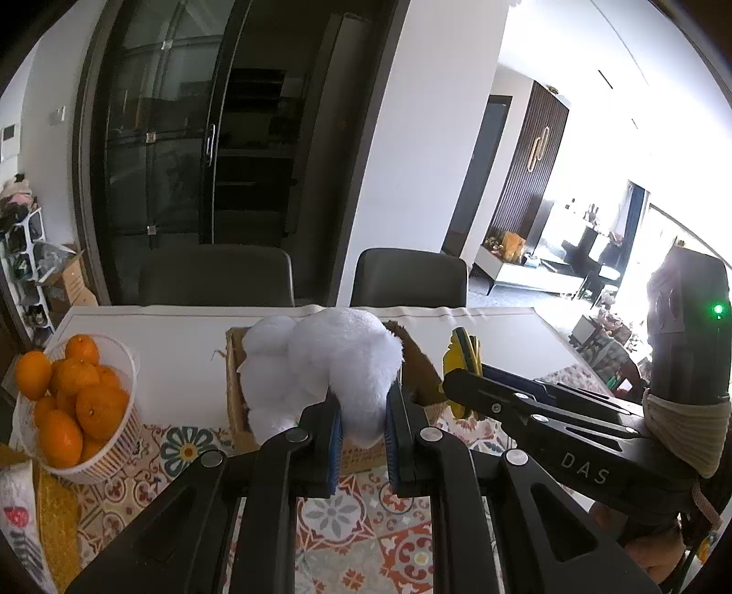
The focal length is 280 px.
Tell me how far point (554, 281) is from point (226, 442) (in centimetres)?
365.4

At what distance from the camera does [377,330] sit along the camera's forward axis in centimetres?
12.7

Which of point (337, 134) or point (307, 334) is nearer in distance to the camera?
point (307, 334)

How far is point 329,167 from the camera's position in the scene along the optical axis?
1.41m

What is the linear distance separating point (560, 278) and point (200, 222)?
3.71m

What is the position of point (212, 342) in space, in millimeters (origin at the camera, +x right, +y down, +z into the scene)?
(-288, 61, 481)

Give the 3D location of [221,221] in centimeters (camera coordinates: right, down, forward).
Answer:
(-151.6, -95.9, 264.9)

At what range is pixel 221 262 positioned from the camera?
55.0 cm

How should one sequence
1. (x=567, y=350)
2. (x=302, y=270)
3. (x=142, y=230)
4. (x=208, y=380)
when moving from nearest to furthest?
(x=208, y=380), (x=567, y=350), (x=142, y=230), (x=302, y=270)

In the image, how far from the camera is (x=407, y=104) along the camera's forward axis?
1083 millimetres

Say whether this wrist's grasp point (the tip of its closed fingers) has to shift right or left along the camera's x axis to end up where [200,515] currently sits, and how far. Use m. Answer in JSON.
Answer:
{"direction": "left", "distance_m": 0.039}

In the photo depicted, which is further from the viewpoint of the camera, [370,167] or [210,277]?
[370,167]

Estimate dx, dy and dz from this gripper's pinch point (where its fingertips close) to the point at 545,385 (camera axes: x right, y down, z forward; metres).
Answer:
(0.112, 0.011, 0.011)

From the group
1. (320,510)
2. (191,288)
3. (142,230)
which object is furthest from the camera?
(142,230)

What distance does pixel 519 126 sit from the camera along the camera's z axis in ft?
6.67

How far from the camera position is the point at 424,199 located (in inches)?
56.76

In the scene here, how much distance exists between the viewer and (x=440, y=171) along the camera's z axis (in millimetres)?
1360

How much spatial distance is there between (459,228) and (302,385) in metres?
3.41

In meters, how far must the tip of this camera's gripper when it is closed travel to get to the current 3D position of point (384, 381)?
0.03

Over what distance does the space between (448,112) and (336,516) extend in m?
1.63

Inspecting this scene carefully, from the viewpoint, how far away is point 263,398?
134 millimetres

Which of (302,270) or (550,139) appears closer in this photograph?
(302,270)

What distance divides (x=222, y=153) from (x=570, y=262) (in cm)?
470.1

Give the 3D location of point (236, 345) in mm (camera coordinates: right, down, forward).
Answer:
(-157, 43, 324)

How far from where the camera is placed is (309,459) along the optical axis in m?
0.07

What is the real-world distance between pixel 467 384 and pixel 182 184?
1.52 metres

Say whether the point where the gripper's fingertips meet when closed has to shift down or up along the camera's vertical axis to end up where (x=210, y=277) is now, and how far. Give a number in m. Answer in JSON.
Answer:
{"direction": "up", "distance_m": 0.108}
